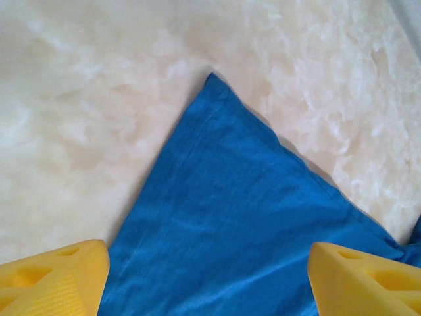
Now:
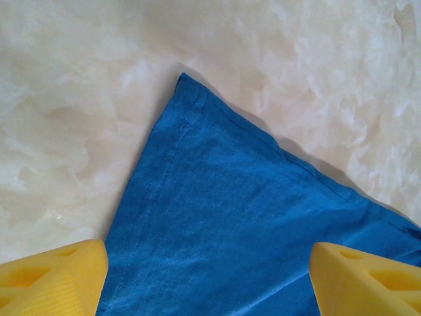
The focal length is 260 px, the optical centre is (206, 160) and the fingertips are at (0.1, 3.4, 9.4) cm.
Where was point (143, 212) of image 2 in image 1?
[170, 177]
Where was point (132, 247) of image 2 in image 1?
[158, 205]
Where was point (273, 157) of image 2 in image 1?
[275, 147]
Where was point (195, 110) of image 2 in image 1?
[218, 101]
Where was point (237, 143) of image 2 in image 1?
[247, 132]
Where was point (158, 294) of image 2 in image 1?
[172, 254]
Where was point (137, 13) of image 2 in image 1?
[184, 25]
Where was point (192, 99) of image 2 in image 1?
[217, 92]
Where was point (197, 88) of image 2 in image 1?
[221, 85]
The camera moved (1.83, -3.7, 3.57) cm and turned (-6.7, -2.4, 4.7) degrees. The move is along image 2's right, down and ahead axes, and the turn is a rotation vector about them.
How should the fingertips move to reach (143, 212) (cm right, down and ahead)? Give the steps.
In image 1: (170, 177)
Lens distortion: small
Without the rotation = (170, 177) rotated by (6.7, 2.4, -4.7) degrees = (181, 149)
Shift in y = 149 − 212 = -63 px
Pixels from centre = 149 − 160 = -11 px
Depth = (focal length × move down − pixels from centre × move ahead) ÷ shift = (260 × (-3.7) − (-11) × 3.57) ÷ (-63) = (-962 − (-39.27)) ÷ (-63) = -922.73 ÷ (-63) = 14.6 cm
Right of the camera = (x − centre x) × depth ÷ focal length = (143 − 206) × 14.6 ÷ 260 = -3.5 cm
Down from the camera = (y − centre y) × depth ÷ focal length = (212 − 160) × 14.6 ÷ 260 = 2.9 cm
From the fingertips = (right, down, depth) − fingertips = (-3.5, 2.9, 14.6) − (0.1, 3.4, 9.4) = (-3.6, -0.5, 5.2) cm
Between the fingers? no
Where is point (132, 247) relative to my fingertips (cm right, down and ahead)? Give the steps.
In image 1: (158, 205)
Lens distortion: small
Without the rotation = (158, 205) rotated by (6.7, 2.4, -4.7) degrees = (172, 177)
Shift in y = 177 − 247 = -70 px
Pixels from centre = 177 − 160 = 17 px
Depth = (focal length × move down − pixels from centre × move ahead) ÷ shift = (260 × (-3.7) − 17 × 3.57) ÷ (-70) = (-962 − 60.69) ÷ (-70) = -1022.69 ÷ (-70) = 14.6 cm
Right of the camera = (x − centre x) × depth ÷ focal length = (132 − 206) × 14.6 ÷ 260 = -4.2 cm
Down from the camera = (y − centre y) × depth ÷ focal length = (247 − 160) × 14.6 ÷ 260 = 4.9 cm
From the fingertips = (right, down, depth) − fingertips = (-4.2, 4.9, 14.6) − (0.1, 3.4, 9.4) = (-4.3, 1.5, 5.2) cm
Between the fingers? no
